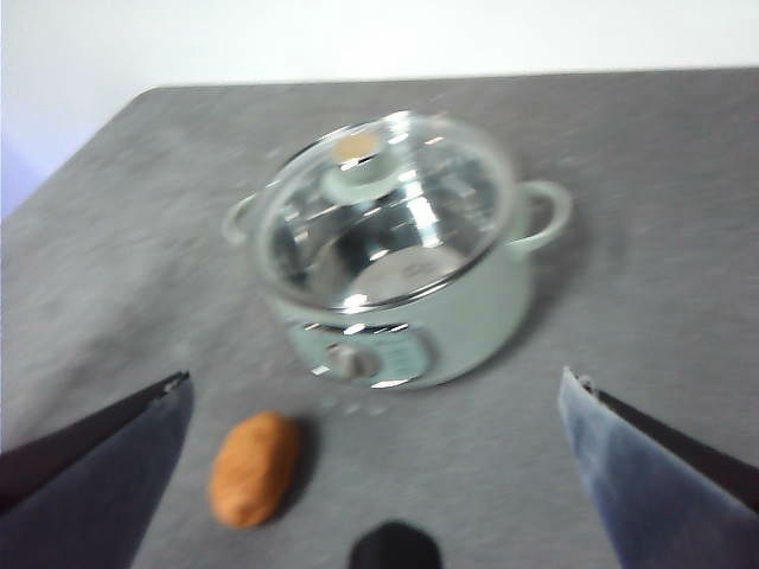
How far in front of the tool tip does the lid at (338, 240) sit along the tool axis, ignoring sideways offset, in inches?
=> Roughly 16.6 in ahead of the tips.
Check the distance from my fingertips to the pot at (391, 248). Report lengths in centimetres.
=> Approximately 44.9 cm.
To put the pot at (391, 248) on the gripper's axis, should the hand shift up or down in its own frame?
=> To aim directly at the pot at (391, 248), the end effector must shift, in its own frame, down.
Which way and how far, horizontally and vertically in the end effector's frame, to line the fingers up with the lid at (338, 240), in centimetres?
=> Go 5.2 cm to the left and 8.8 cm down.
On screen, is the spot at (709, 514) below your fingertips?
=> Yes.
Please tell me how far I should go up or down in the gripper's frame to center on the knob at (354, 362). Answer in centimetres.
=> Move the gripper 13.4 cm down.
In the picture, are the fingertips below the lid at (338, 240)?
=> Yes.
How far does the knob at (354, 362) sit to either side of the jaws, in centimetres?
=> 2.6 cm to the left, more or less.
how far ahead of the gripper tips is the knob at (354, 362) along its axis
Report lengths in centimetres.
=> Still 24.6 cm.
